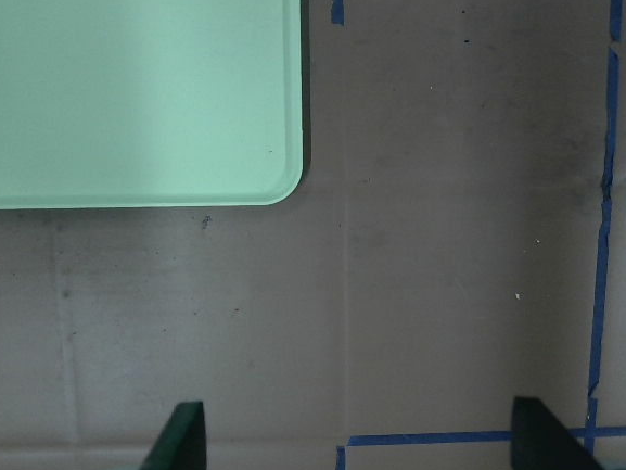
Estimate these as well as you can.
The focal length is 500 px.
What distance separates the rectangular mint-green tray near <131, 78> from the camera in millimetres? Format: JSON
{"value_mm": 418}

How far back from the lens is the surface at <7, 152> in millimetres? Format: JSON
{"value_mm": 422}

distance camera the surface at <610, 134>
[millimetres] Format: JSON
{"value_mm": 437}

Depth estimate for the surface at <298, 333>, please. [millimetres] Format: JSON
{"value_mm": 455}

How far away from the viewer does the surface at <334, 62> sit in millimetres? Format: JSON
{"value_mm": 422}

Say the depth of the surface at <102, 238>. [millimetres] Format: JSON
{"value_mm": 438}

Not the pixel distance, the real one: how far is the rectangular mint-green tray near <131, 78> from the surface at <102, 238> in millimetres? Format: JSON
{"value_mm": 137}

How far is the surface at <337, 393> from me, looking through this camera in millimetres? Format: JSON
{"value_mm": 464}

